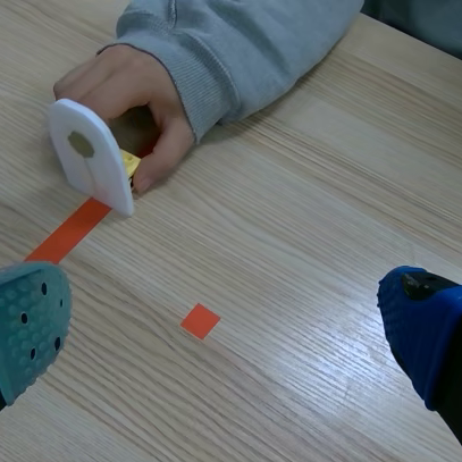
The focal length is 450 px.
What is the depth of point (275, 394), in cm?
28.7
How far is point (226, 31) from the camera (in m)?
0.342
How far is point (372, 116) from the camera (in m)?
0.418
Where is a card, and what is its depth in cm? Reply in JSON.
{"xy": [90, 152], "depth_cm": 29.7}
